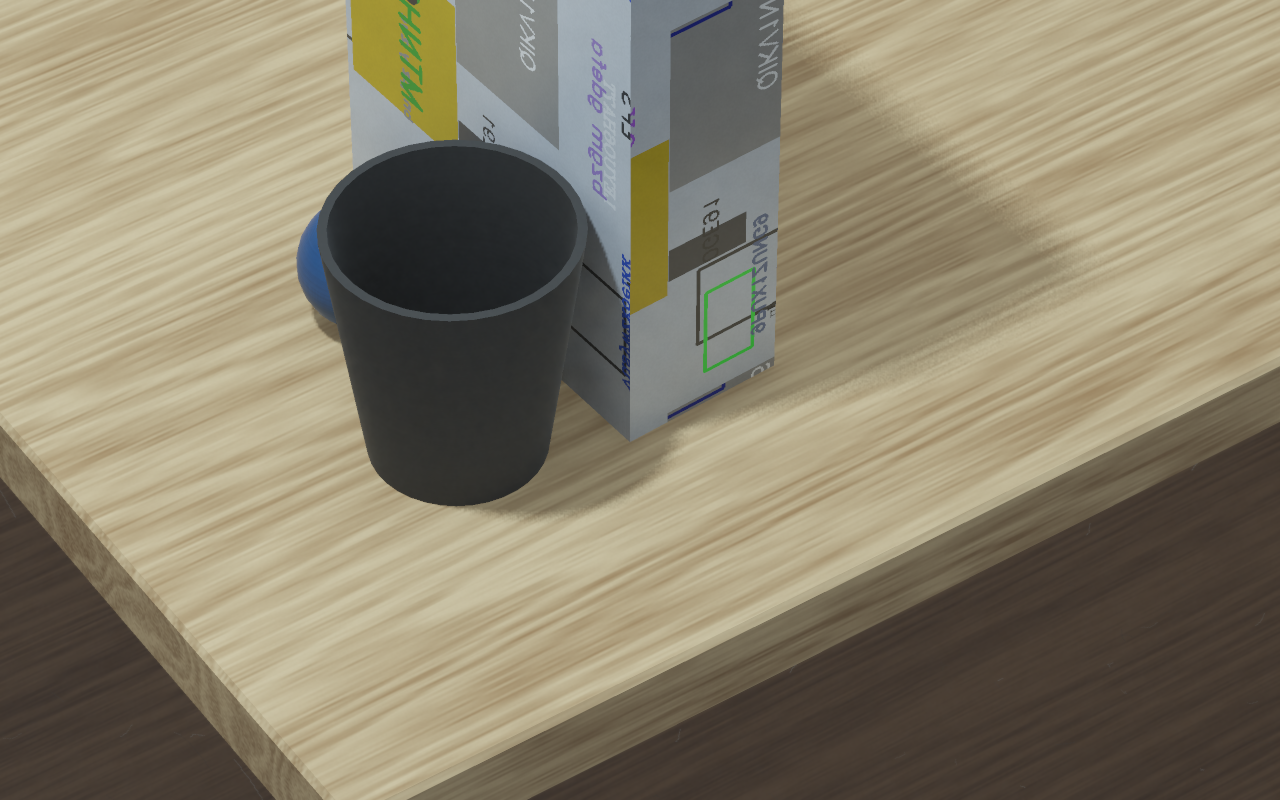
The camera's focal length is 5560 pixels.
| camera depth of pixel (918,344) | 176 cm. |
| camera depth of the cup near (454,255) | 172 cm. |
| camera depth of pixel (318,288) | 174 cm. |
